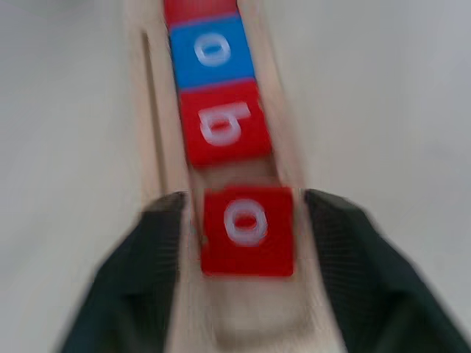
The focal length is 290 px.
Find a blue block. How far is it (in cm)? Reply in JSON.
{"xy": [210, 49], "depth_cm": 11.8}
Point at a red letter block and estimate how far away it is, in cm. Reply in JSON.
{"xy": [180, 11], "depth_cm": 12.7}
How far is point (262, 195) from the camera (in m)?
0.104
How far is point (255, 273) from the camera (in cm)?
9.5
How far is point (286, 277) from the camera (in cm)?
9.9
